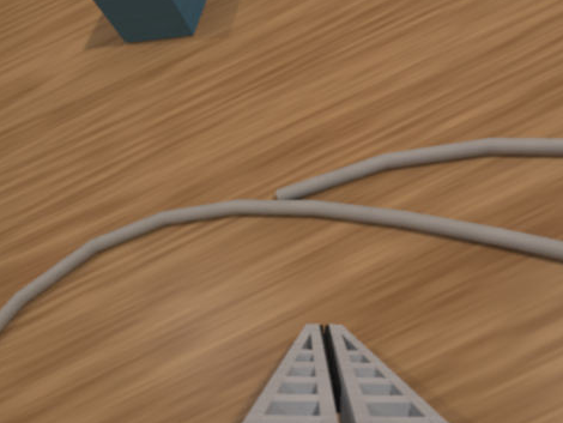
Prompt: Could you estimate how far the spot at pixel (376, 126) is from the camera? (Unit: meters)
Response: 0.199 meters.

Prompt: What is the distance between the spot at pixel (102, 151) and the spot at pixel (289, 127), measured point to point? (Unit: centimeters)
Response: 9.9 centimeters.

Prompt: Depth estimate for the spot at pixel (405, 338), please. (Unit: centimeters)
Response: 15.6 centimeters.

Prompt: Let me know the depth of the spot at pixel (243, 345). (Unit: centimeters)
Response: 17.2 centimeters.

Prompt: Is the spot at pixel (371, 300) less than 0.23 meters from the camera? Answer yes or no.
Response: Yes.

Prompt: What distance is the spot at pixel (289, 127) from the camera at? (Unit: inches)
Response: 8.4 inches.

